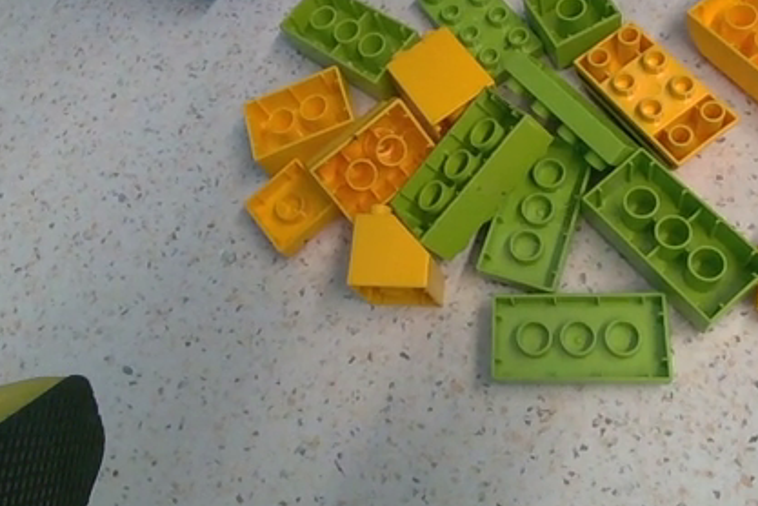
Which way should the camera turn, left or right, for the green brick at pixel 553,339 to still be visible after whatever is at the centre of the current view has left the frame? Right.
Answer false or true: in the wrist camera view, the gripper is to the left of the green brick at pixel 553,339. True.
